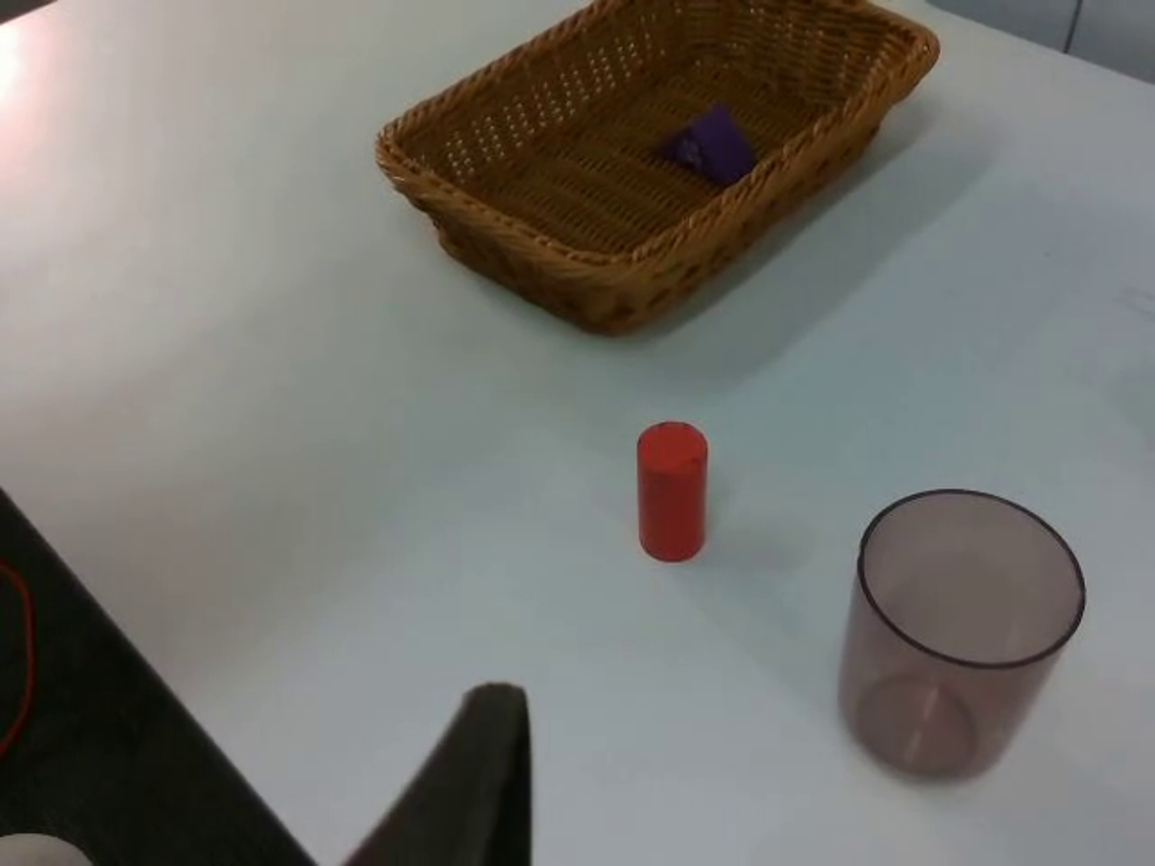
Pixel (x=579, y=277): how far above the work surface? 5.7 centimeters
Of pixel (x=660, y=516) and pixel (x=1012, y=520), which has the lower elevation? pixel (x=660, y=516)
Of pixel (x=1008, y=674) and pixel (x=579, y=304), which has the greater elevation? pixel (x=1008, y=674)
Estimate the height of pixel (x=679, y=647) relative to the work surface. 0.0 centimeters
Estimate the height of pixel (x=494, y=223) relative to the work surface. 6.0 centimeters
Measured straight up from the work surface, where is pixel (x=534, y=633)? 0.0 centimeters
